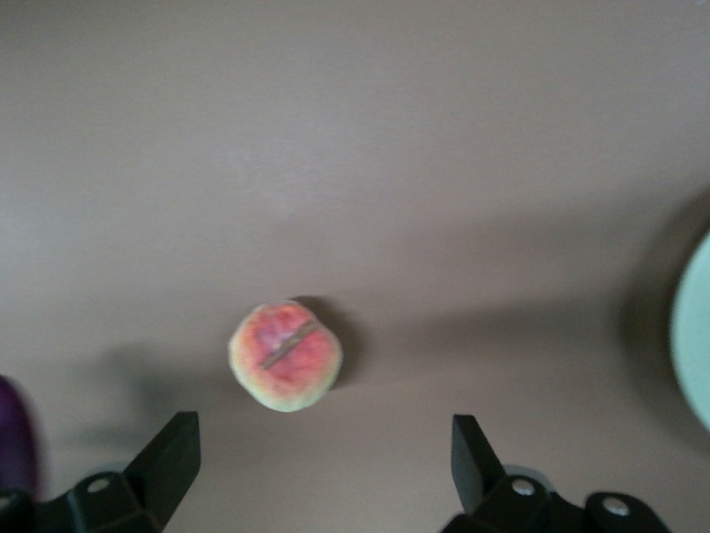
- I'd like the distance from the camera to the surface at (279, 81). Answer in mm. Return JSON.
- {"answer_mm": 324}
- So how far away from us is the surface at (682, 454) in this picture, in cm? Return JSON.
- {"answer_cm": 31.9}
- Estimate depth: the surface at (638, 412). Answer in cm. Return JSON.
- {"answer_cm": 31.9}
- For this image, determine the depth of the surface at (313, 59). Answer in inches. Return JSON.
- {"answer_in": 12.5}
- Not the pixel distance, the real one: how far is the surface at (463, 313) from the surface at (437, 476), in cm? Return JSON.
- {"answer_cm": 14.5}
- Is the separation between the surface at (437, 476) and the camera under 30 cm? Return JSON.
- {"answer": false}
